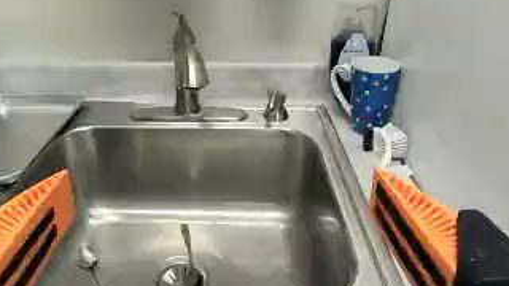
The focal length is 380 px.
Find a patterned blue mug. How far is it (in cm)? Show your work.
Pixel: (374, 77)
Opposite edges: (365, 57), (365, 127)
Size in the image = 127 − 57 = 70 px
Actual size ≈ 13.5 cm
Distance = focal length × actual size ÷ size in the image = 380 × 13.5 ÷ 70 = 73.3 cm
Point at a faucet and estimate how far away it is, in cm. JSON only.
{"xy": [191, 69], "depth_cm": 61.9}
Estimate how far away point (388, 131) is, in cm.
68.4
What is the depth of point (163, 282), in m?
0.720
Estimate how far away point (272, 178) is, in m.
0.820
